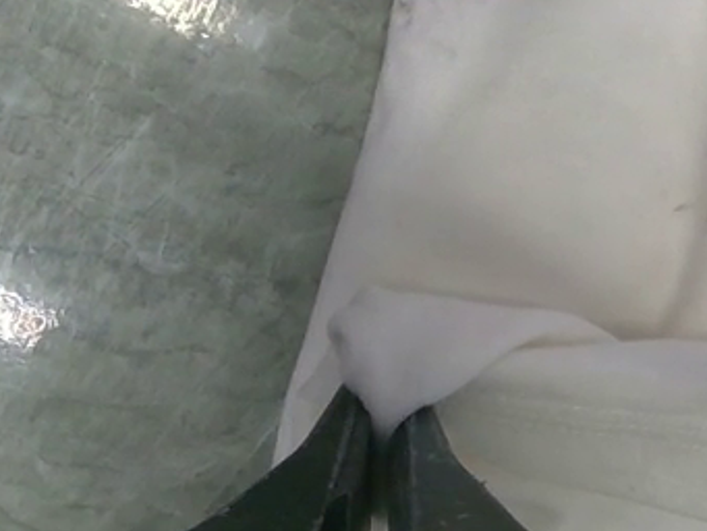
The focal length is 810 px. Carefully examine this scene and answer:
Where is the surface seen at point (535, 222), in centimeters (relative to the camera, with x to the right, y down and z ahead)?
(3.9, -0.9, 17.2)

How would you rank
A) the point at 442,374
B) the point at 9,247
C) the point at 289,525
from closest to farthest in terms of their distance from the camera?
1. the point at 289,525
2. the point at 442,374
3. the point at 9,247

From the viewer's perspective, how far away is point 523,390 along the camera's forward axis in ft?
0.495

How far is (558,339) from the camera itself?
153 millimetres

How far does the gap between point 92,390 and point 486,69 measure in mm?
104

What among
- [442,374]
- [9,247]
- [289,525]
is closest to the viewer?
[289,525]

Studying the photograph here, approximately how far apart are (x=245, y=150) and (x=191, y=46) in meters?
0.022

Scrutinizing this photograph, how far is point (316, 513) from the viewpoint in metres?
0.087

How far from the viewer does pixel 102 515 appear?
0.176 m

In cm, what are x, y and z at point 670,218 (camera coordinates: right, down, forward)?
(7.0, -1.0, 17.5)

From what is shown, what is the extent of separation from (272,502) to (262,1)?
0.349 ft

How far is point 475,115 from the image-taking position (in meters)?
0.165

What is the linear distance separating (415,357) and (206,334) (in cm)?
5.3

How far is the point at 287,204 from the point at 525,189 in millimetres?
50

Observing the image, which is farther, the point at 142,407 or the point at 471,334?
the point at 142,407

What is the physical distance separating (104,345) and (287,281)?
39 millimetres

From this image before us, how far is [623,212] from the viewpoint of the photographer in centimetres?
17.4

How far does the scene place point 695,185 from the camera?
0.174 meters

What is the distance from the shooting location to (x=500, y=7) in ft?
0.526

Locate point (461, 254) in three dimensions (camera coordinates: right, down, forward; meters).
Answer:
(0.023, -0.002, 0.171)

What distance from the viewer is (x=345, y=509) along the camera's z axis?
0.090m
